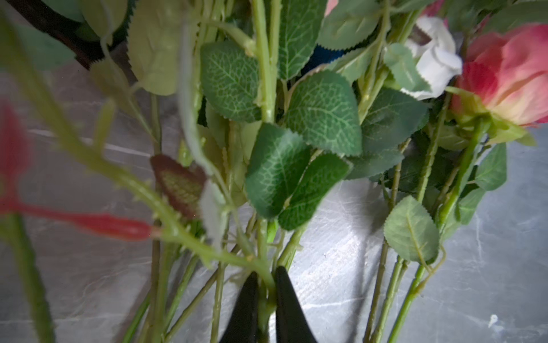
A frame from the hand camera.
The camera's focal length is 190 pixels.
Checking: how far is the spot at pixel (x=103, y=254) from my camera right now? 13.8 cm.
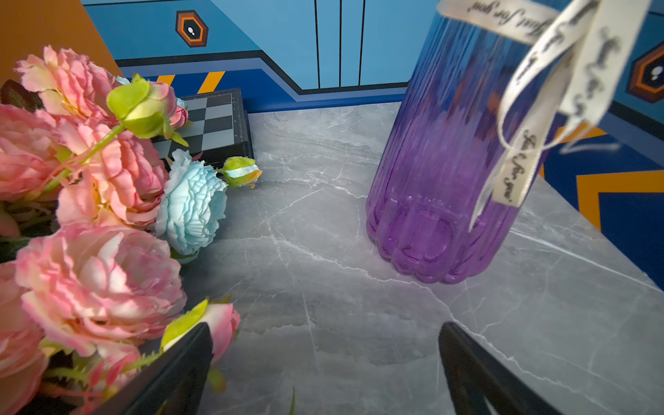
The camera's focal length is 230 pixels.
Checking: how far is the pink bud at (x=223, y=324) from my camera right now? 10.7 cm.
